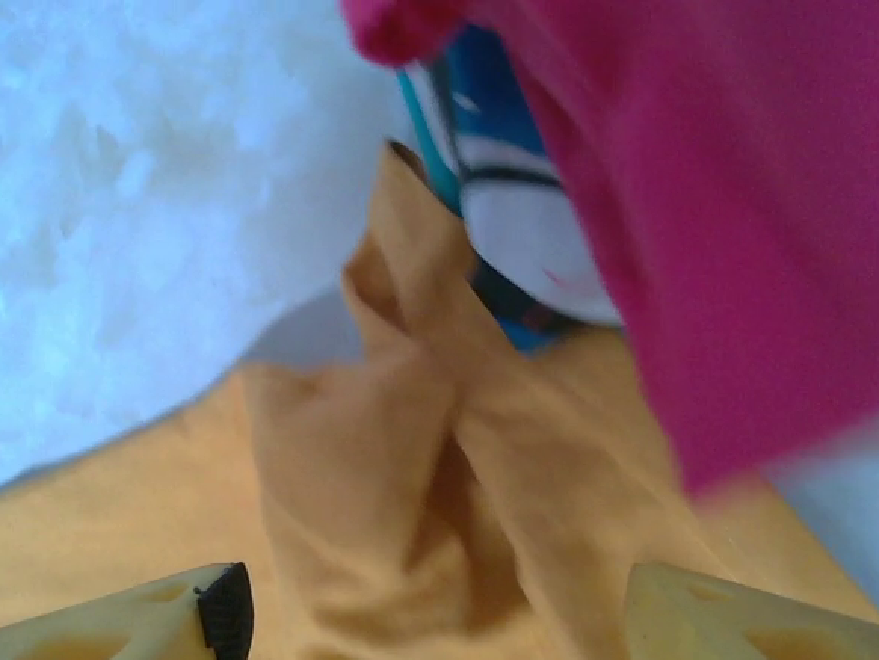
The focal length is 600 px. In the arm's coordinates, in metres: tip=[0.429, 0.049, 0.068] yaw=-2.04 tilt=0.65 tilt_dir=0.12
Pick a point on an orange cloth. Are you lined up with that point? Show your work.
Orange cloth: pixel (465, 497)
Spot straight below the gripper: (518, 535)
Error right in the picture ~ -0.013 m
Error up in the picture ~ 0.008 m
Picture right, in the arm's axes = (cos(yaw), sin(yaw)) = (cos(-2.04), sin(-2.04)) = (-0.452, -0.892)
Picture up, in the arm's axes = (-sin(yaw), cos(yaw)) = (0.892, -0.452)
Move = error right * picture right + error up * picture up = -0.013 * (-0.452, -0.892) + 0.008 * (0.892, -0.452) = (0.013, 0.008) m
New position = tip + move = (0.429, 0.049) + (0.013, 0.008) = (0.442, 0.057) m
Distance to move = sqrt(0.013**2 + 0.008**2) = 0.015 m
Lined up (within 0.02 m)? 0.015 < 0.02, so yes
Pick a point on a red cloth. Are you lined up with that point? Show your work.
Red cloth: pixel (700, 174)
Spot straight below the gripper: (518, 535)
Error right in the picture ~ 0.040 m
Error up in the picture ~ 0.052 m
Picture right, in the arm's axes = (cos(yaw), sin(yaw)) = (cos(-2.04), sin(-2.04)) = (-0.452, -0.892)
Picture up, in the arm's axes = (-sin(yaw), cos(yaw)) = (0.892, -0.452)
Move = error right * picture right + error up * picture up = 0.040 * (-0.452, -0.892) + 0.052 * (0.892, -0.452) = (0.028, -0.059) m
New position = tip + move = (0.429, 0.049) + (0.028, -0.059) = (0.457, -0.010) m
Distance to move = sqrt(0.028**2 + (-0.059)**2) = 0.065 m
Lined up (within 0.02 m)? 0.065 >= 0.02, so no
